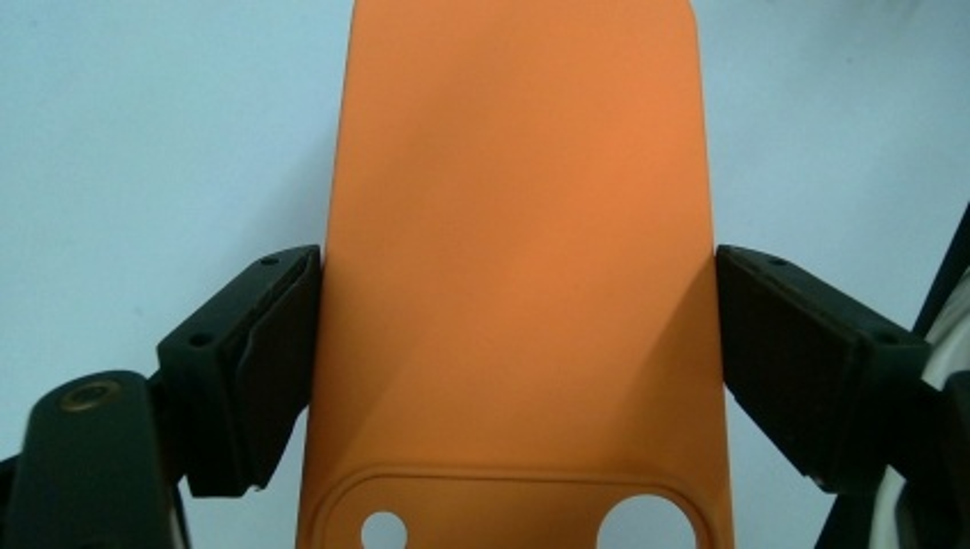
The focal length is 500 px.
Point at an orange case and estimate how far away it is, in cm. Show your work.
Position in the image: (515, 406)
Opposite edges: (326, 274), (712, 274)
Span in the image = 712 - 326 = 386 px
Physical span ~ 7.1 cm
Depth = focal length * physical span / span in the image = 500 * 7.1 / 386 = 9.2 cm
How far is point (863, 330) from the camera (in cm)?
6.5
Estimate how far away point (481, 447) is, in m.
0.084
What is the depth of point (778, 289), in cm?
7.8
